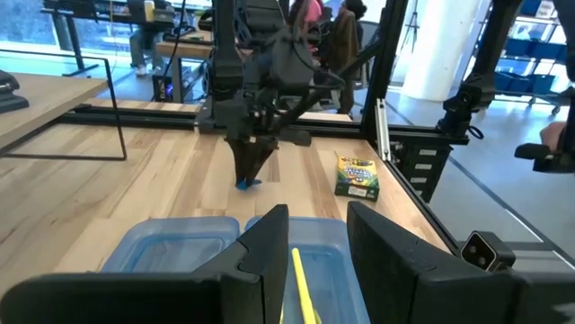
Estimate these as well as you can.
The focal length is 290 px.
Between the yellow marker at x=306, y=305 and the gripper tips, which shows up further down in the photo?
The yellow marker at x=306, y=305.
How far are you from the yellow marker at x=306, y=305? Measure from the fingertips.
231mm.
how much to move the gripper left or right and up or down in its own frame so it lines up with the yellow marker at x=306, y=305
6mm right, 185mm down.
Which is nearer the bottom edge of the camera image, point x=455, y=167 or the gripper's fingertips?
The gripper's fingertips.
